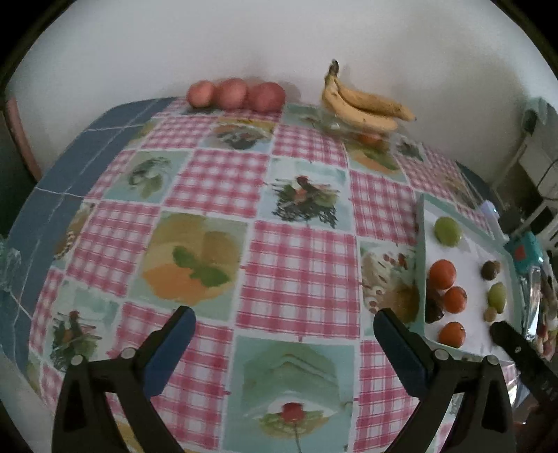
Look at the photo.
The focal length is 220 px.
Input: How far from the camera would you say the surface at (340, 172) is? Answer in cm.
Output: roughly 30.9 centimeters
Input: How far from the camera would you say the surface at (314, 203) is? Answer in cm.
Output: roughly 27.3 centimeters
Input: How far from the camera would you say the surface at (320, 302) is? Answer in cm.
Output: roughly 20.6 centimeters
